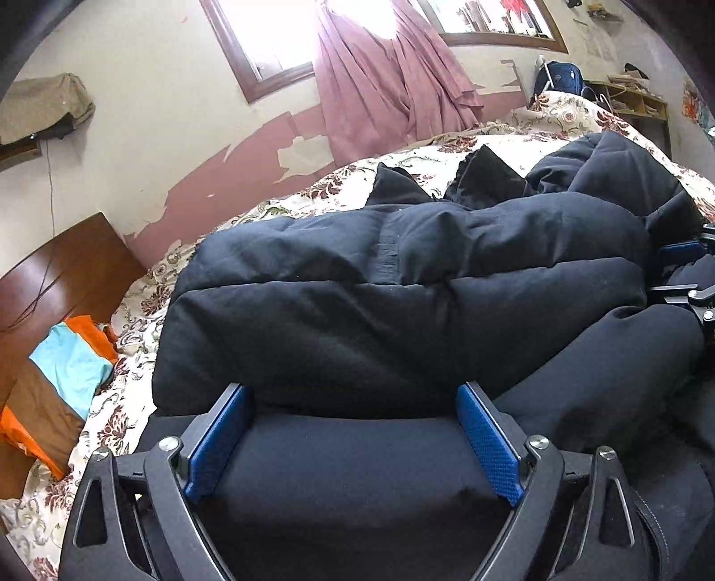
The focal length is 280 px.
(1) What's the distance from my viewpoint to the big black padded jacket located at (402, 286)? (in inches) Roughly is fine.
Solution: approximately 5 in
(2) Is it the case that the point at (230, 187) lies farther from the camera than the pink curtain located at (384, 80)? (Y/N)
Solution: Y
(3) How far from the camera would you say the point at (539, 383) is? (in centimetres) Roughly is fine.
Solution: approximately 10 cm
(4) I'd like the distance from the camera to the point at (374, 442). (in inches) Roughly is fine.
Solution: approximately 4 in
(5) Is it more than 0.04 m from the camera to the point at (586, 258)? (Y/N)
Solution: Y
